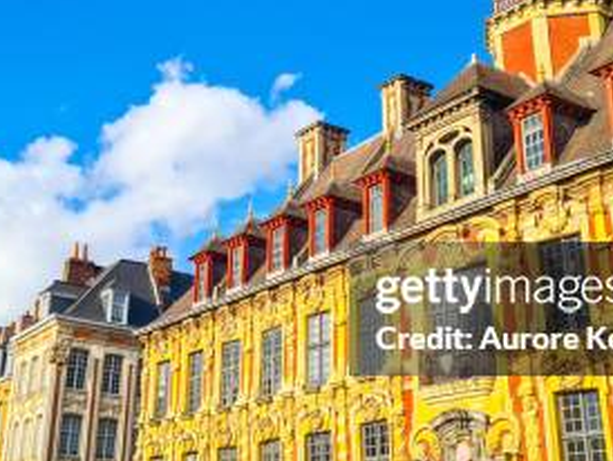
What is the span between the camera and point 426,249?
82.7 ft

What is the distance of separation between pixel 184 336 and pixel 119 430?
1093 centimetres

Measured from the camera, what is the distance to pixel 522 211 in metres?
22.7

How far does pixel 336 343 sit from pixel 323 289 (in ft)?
5.79

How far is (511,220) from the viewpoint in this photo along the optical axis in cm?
2287

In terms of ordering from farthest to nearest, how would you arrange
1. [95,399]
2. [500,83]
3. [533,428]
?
1. [95,399]
2. [500,83]
3. [533,428]

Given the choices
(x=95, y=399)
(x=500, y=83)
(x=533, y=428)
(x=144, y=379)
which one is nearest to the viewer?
(x=533, y=428)

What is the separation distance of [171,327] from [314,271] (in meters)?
8.06

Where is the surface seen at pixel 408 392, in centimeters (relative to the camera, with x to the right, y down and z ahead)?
(243, 389, 2451)

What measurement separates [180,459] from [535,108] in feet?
54.1

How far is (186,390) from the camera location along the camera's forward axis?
3271cm

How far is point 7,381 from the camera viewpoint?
1848 inches

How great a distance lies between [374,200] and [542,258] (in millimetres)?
6331

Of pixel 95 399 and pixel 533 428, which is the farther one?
pixel 95 399

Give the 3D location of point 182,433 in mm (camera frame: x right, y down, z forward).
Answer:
(-4038, 6494, 32130)

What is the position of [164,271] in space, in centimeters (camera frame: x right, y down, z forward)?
(-691, 199, 4750)

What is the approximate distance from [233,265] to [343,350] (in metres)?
7.13

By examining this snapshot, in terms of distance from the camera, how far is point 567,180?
21.8 m

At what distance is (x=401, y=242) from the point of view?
1020 inches

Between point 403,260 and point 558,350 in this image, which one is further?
point 403,260

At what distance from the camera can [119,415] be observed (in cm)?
4248

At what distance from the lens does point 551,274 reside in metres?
21.9

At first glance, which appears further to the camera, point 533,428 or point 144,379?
point 144,379
